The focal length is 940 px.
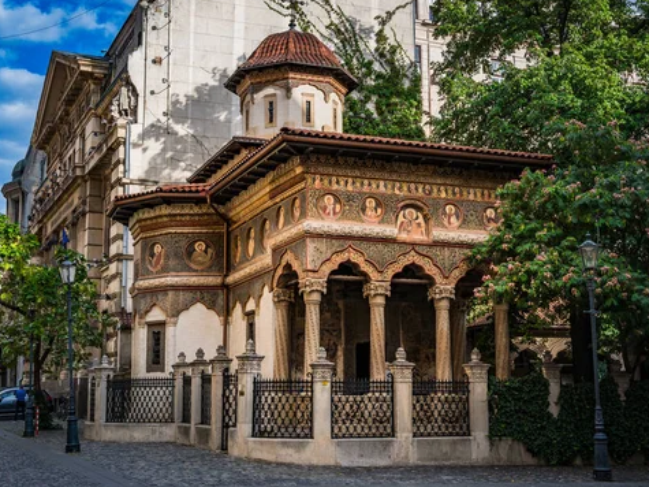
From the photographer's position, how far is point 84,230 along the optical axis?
38502 mm

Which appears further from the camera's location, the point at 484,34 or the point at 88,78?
the point at 88,78

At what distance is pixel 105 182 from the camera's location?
37772 millimetres

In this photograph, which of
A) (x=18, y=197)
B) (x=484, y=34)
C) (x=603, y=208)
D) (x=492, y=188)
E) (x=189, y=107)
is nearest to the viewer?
(x=603, y=208)

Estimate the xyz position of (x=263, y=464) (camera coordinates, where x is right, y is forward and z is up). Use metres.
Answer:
(-1.14, 17.32, -4.08)

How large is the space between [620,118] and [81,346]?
1802 cm

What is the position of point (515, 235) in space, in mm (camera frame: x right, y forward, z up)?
(3982, 19595, 157)

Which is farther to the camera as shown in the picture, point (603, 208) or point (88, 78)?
point (88, 78)

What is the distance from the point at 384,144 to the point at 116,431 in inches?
400

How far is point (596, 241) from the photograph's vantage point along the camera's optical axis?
18847 mm

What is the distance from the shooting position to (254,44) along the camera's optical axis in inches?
1402

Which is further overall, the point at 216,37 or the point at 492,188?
the point at 216,37

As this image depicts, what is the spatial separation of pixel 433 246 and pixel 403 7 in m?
19.0

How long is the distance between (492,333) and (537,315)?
4.74m

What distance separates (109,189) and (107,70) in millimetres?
5760

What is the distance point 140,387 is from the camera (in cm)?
2386

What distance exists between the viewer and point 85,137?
40.4m

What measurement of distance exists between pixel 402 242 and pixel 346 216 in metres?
1.49

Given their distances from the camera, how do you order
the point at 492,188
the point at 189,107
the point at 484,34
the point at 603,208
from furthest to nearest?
1. the point at 189,107
2. the point at 484,34
3. the point at 492,188
4. the point at 603,208

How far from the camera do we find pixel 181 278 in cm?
2674

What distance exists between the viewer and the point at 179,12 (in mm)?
34556

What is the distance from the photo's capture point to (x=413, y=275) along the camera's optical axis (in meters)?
25.2

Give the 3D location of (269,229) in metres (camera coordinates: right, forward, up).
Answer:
(-1.34, 22.96, 0.35)
